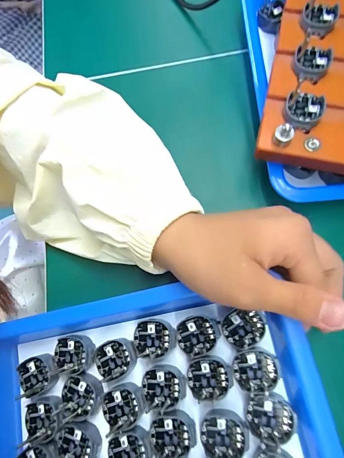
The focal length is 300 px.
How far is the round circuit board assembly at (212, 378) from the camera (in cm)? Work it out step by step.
Opposite edges: (187, 378), (232, 378)
True size ≈ 2.9 cm
Size in pixels = 232 - 187 = 45 px
Depth = focal length · true size / size in pixels = 300 · 2.9 / 45 = 19.3 cm
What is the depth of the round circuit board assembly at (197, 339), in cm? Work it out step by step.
Opposite edges: (176, 337), (218, 337)
True size ≈ 2.8 cm
Size in pixels = 218 - 176 = 42 px
Depth = focal length · true size / size in pixels = 300 · 2.8 / 42 = 20.0 cm
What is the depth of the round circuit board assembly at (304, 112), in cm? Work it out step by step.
Opposite edges: (283, 111), (324, 111)
True size ≈ 2.8 cm
Size in pixels = 324 - 283 = 41 px
Depth = focal length · true size / size in pixels = 300 · 2.8 / 41 = 20.5 cm
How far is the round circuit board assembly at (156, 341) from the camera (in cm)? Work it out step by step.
Opposite edges: (133, 339), (175, 339)
True size ≈ 2.9 cm
Size in pixels = 175 - 133 = 42 px
Depth = focal length · true size / size in pixels = 300 · 2.9 / 42 = 20.7 cm
